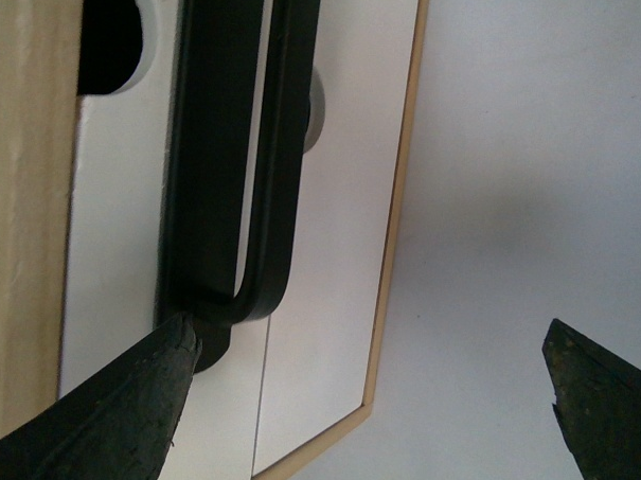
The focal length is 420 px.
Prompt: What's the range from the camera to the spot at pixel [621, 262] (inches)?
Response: Around 8.0 in.

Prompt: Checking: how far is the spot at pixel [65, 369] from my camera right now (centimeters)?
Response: Depth: 10.8 cm.

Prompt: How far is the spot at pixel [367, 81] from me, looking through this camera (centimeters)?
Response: 21.3 cm from the camera.

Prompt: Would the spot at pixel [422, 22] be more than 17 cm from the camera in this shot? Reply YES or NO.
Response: YES

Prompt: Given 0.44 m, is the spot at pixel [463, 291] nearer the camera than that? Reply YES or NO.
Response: YES

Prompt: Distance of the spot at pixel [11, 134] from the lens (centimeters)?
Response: Approximately 9.3 cm.

